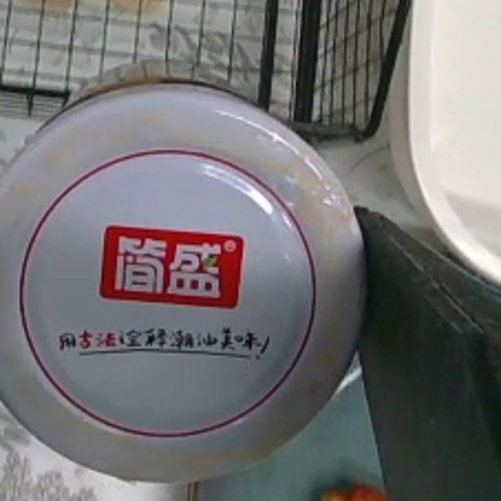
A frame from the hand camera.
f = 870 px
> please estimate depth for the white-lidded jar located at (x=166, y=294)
The depth is 0.13 m.
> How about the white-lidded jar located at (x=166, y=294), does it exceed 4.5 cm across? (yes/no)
yes
